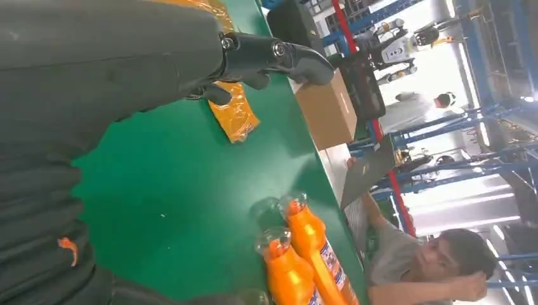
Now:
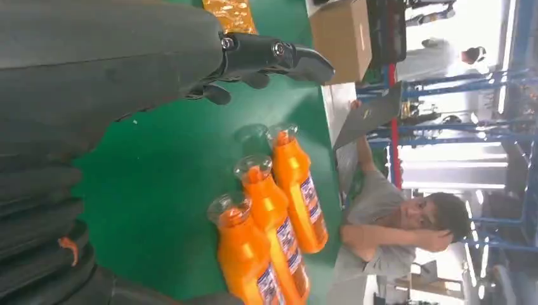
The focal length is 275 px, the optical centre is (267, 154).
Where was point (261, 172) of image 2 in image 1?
[281, 244]
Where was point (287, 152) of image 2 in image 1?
[301, 220]
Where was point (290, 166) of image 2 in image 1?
[307, 234]
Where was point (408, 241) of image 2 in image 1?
[442, 293]
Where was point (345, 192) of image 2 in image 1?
[362, 250]
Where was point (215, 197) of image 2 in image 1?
[241, 278]
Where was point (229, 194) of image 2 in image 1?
[254, 273]
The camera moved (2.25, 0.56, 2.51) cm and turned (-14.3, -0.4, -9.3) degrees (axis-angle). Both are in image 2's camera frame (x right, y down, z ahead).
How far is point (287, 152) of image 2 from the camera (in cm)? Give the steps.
Match in image 1: (301, 220)
Lens distortion: small
Corrected for the turn = (301, 220) rotated by (14.3, 0.4, 9.3) degrees = (297, 155)
Parallax in x = 297 - 287 = 10 px
Pixels from centre = 297 - 267 = 30 px
Depth = (focal length * move right - pixels from centre * move ahead) / parallax = (275 * 2.25 - 30 * 2.51) / 10 = (618.75 - 75.3) / 10 = 543.45 / 10 = 54.3 cm
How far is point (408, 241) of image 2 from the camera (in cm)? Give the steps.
Match in image 1: (442, 293)
Lens distortion: small
Corrected for the turn = (442, 293) rotated by (14.3, 0.4, 9.3) degrees = (410, 239)
Parallax in x = 410 - 408 = 2 px, too small to triangulate
Depth ≈ 93.2 cm
